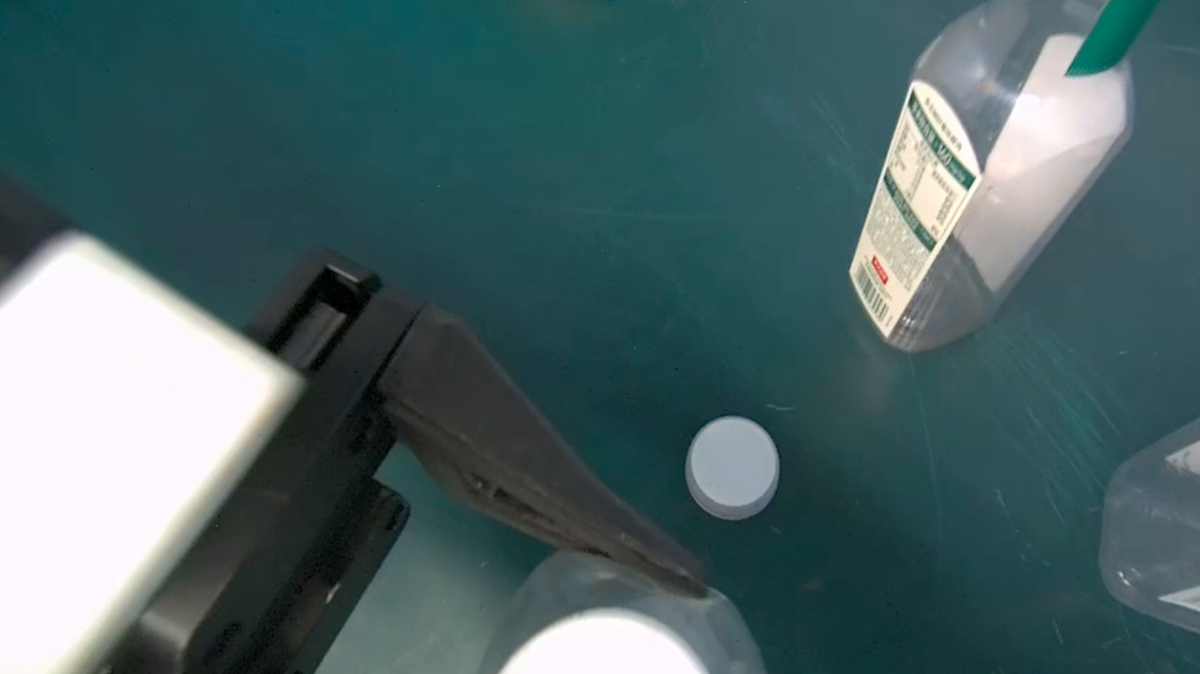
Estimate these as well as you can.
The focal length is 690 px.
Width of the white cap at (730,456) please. Probably around 40 millimetres.
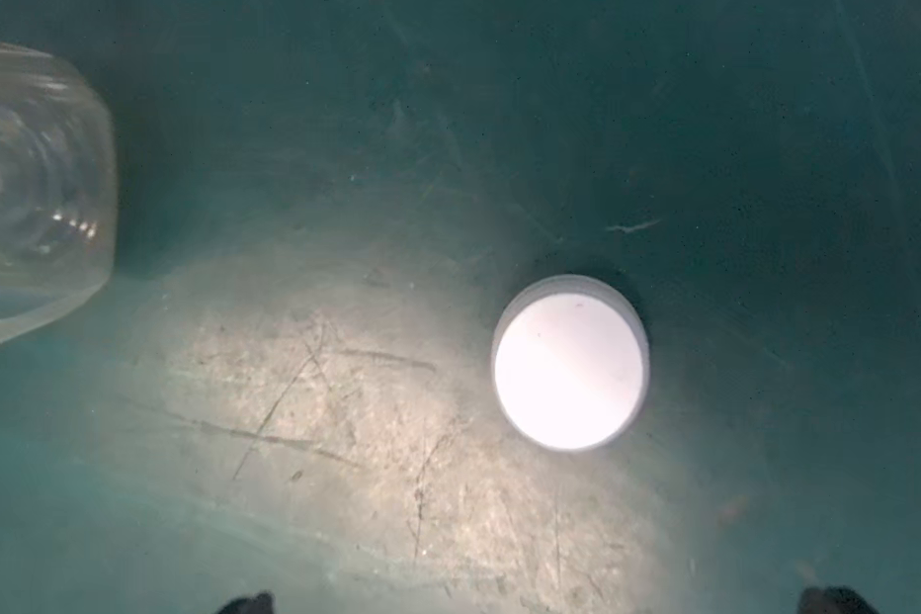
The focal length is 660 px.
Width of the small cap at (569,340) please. Probably around 39 millimetres.
